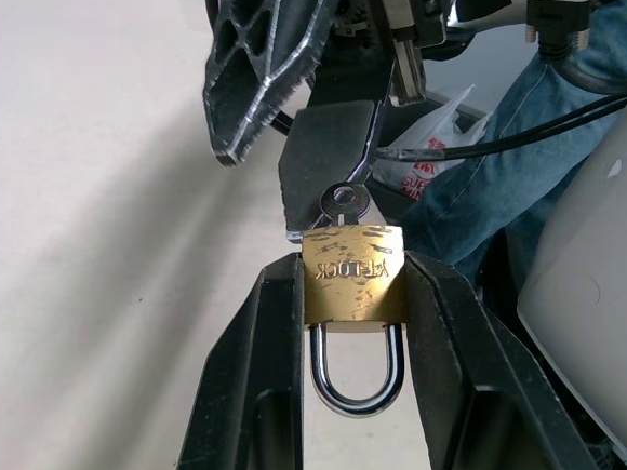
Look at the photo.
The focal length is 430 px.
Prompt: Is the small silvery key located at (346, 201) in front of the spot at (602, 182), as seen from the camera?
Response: Yes.

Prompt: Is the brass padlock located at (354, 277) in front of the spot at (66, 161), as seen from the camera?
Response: Yes.

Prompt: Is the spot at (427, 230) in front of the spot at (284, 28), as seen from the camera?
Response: No.

